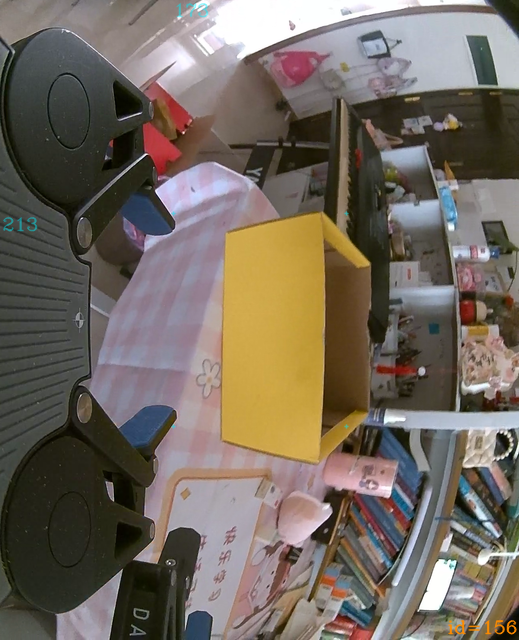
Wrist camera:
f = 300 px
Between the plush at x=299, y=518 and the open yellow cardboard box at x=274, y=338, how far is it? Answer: From the open yellow cardboard box at x=274, y=338 to the plush at x=299, y=518 it is 31.6 cm.
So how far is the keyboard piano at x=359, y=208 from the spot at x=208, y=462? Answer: The segment joining the keyboard piano at x=359, y=208 and the spot at x=208, y=462 has a length of 76.9 cm.
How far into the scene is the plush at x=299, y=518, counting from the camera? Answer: The plush at x=299, y=518 is at a depth of 38.9 cm.
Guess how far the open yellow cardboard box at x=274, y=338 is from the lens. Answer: The depth at the open yellow cardboard box at x=274, y=338 is 28.0 cm.
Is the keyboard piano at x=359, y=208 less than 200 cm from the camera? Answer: yes
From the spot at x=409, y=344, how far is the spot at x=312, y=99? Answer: The 3D distance between the spot at x=409, y=344 and the spot at x=312, y=99 comes to 211.8 cm.
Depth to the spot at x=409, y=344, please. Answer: The camera sees the spot at x=409, y=344 at a depth of 95.1 cm.
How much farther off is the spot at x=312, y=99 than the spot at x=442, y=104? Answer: From the camera, the spot at x=312, y=99 is more distant than the spot at x=442, y=104 by 54.6 cm.
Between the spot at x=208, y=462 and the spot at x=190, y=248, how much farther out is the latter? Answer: Taking the spot at x=208, y=462 as the reference, the spot at x=190, y=248 is farther away by 7.5 cm.
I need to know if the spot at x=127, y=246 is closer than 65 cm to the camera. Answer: no
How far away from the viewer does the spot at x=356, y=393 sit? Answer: The camera sees the spot at x=356, y=393 at a depth of 42.4 cm.
